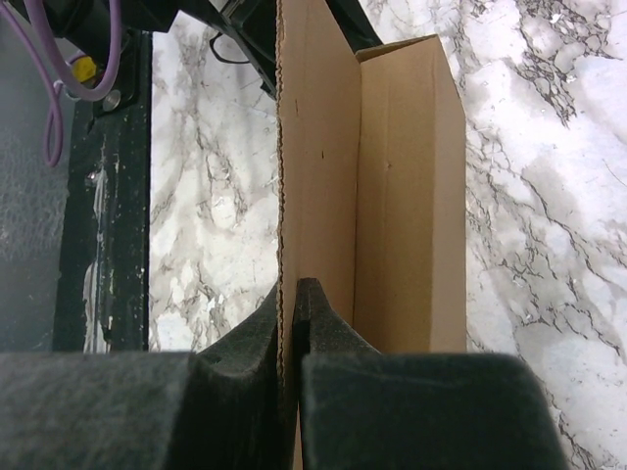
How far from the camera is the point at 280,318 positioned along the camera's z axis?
9.5 centimetres

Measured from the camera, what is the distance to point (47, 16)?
0.410 meters

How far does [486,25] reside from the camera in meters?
0.309

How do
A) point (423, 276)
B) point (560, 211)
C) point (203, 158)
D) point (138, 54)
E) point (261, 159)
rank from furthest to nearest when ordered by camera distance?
1. point (138, 54)
2. point (203, 158)
3. point (261, 159)
4. point (560, 211)
5. point (423, 276)

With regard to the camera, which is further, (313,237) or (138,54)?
(138,54)

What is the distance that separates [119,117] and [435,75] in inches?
16.06

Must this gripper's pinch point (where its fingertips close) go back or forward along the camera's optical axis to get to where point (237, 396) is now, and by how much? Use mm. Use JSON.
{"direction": "back", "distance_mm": 102}

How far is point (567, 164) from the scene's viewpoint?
0.843 ft

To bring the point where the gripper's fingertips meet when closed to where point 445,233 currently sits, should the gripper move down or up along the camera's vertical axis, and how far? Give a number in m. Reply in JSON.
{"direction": "up", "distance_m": 0.020}

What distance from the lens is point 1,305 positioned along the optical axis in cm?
45.9

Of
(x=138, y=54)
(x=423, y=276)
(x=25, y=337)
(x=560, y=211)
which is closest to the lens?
(x=423, y=276)

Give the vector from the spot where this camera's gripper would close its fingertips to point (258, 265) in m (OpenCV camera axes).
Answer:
(-0.042, 0.007, 0.183)

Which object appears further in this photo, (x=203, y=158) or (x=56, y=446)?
(x=203, y=158)

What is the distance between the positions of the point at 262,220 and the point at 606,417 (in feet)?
0.896

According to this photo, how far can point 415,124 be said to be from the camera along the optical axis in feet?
0.677

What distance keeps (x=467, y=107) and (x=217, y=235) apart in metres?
0.239

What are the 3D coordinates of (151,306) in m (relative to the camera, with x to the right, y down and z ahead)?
(-0.157, 0.067, 0.367)

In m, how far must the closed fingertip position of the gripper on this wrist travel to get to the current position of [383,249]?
0.070

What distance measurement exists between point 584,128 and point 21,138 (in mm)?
678

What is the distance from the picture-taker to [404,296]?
194 millimetres

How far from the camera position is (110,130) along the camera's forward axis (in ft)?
1.539

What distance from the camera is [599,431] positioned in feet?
0.700

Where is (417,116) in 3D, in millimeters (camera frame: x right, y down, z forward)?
(55, -65, 207)

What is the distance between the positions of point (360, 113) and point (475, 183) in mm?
110

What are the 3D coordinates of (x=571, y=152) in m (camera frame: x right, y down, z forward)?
(0.173, -0.057, 0.258)

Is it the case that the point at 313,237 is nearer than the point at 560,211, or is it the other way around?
the point at 313,237
